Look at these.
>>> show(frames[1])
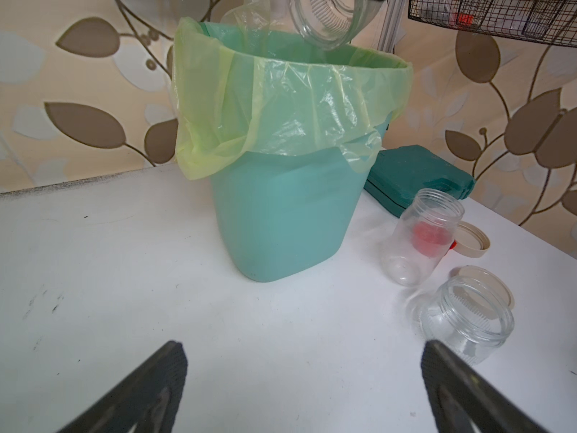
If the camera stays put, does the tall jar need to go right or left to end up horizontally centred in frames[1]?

left

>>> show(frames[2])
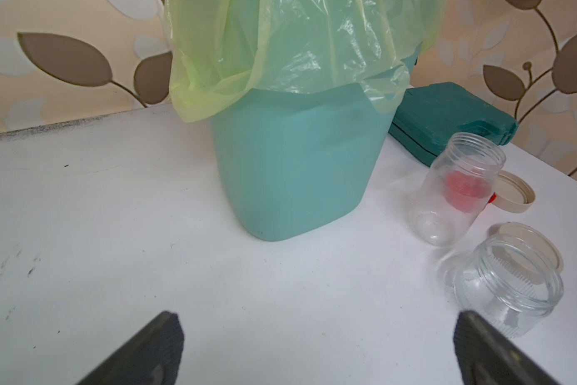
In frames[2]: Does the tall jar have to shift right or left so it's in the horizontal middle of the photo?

left

